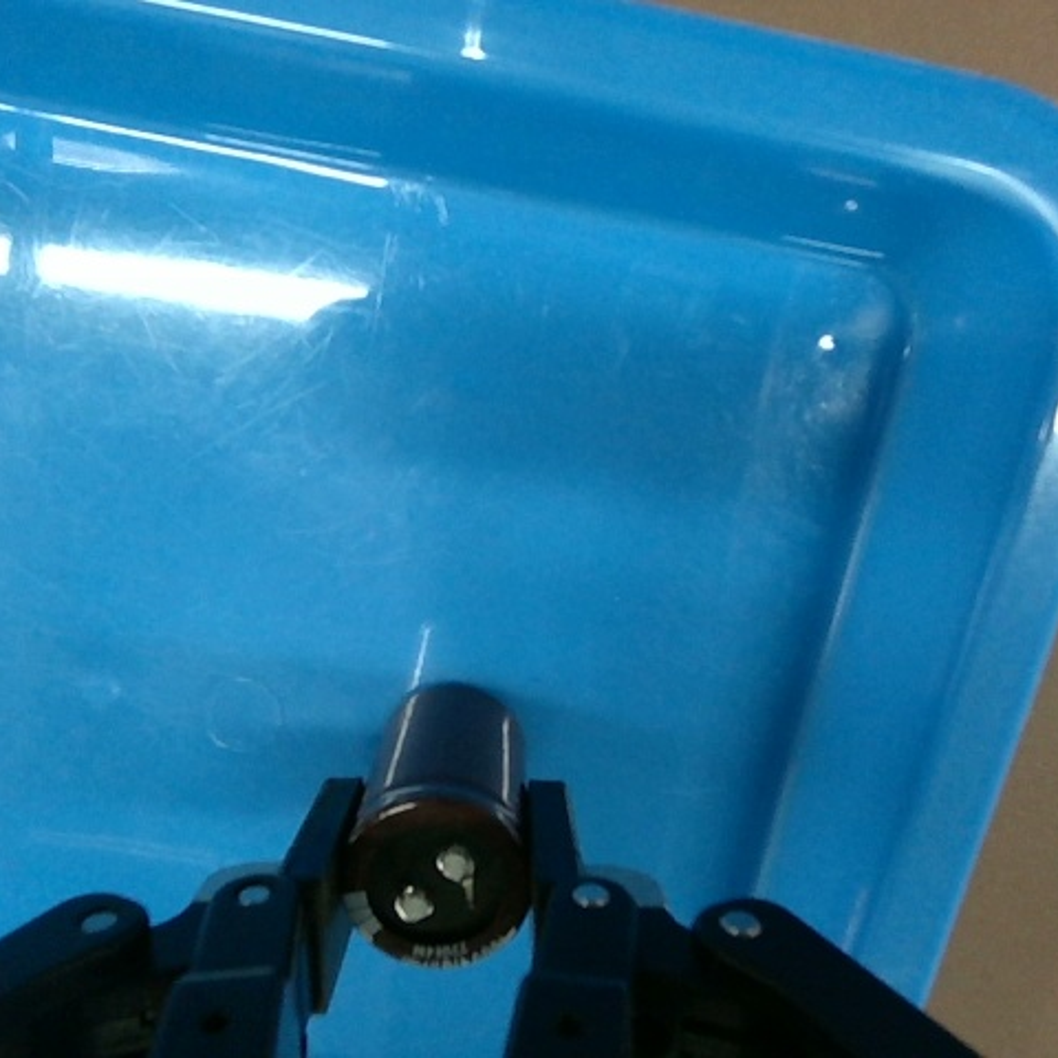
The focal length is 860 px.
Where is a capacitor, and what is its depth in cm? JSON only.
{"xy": [437, 860], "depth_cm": 13.2}
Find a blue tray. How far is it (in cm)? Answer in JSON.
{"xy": [644, 373], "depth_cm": 15.8}
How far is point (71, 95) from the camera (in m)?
0.14
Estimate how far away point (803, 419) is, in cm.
16.0
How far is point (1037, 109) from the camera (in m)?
0.12
